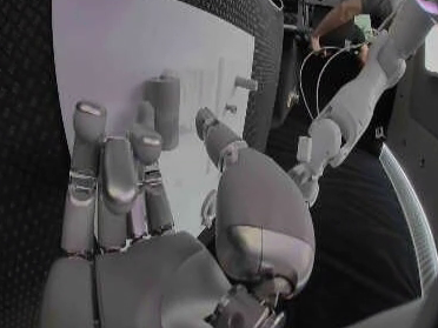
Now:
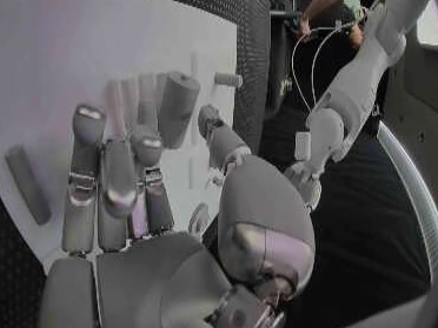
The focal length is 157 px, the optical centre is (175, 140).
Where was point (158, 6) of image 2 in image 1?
[194, 15]
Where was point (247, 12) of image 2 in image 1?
[262, 24]
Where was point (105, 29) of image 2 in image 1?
[156, 27]
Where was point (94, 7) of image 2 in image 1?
[150, 8]
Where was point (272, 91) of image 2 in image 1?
[280, 102]
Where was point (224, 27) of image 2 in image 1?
[240, 37]
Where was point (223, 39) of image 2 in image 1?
[239, 49]
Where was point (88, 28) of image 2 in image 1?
[144, 24]
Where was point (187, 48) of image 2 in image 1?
[212, 52]
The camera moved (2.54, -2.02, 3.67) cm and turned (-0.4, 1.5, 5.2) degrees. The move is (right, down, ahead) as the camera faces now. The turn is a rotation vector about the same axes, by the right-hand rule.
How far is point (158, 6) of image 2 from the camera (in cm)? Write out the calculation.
In image 1: (194, 15)
Lens distortion: too large to triangulate
Estimated depth ≈ 14.1 cm
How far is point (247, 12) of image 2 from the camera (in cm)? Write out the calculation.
In image 1: (262, 24)
Lens distortion: too large to triangulate
Estimated depth ≈ 31.5 cm
